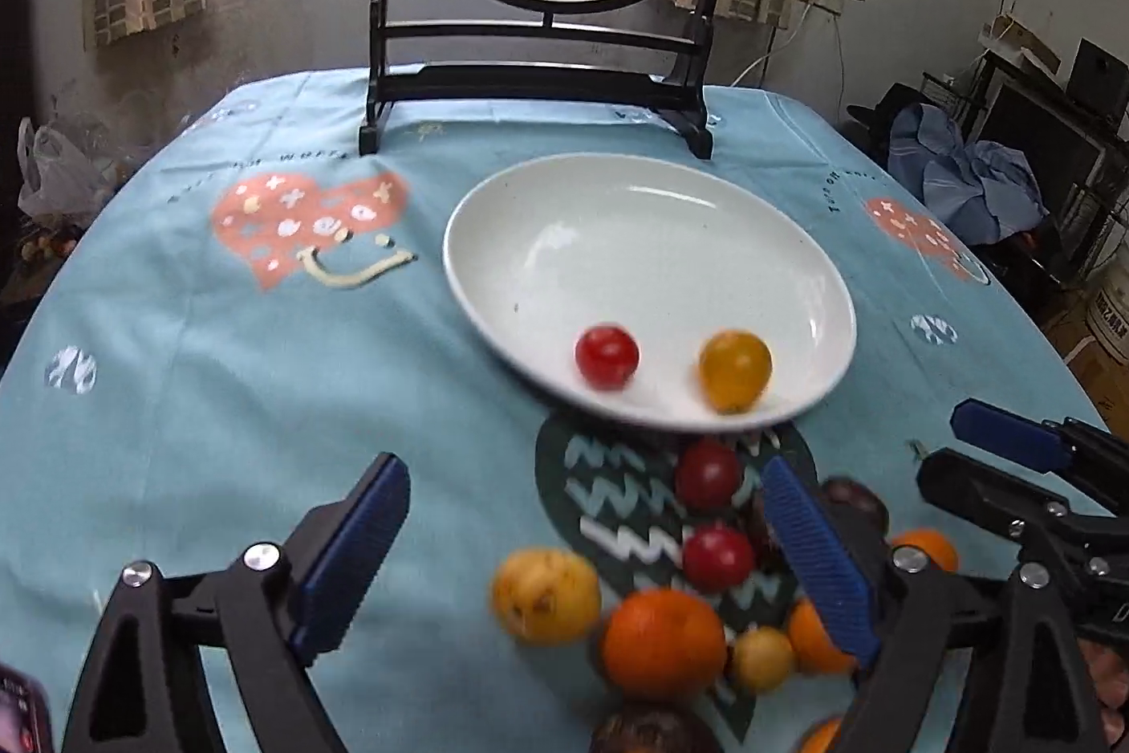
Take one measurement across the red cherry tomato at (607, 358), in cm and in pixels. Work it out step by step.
Physical span ~ 3.0 cm
Endpoints: (574, 358), (639, 358)
Apparent span = 639 - 574 = 65 px
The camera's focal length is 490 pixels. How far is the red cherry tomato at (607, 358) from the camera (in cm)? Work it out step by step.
Distance from the camera = focal length * physical span / apparent span = 490 * 3.0 / 65 = 22.6 cm
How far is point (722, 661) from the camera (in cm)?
13.7
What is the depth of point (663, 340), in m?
0.275
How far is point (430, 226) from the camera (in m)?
0.325
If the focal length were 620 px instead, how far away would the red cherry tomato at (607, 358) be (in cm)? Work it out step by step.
Distance from the camera = focal length * physical span / apparent span = 620 * 3.0 / 65 = 28.6 cm
